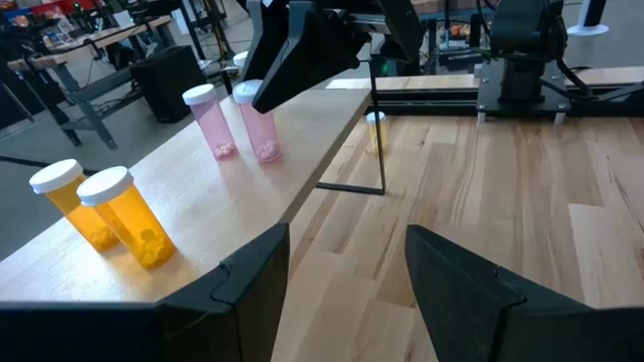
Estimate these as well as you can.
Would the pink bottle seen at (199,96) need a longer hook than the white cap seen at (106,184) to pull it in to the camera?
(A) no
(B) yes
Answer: (B) yes
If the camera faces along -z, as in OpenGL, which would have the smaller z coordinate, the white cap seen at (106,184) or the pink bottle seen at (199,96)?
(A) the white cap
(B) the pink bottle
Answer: (B) the pink bottle
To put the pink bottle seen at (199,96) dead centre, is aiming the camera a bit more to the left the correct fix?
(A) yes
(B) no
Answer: (A) yes
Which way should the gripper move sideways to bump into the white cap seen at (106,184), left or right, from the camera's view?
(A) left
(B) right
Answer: (A) left
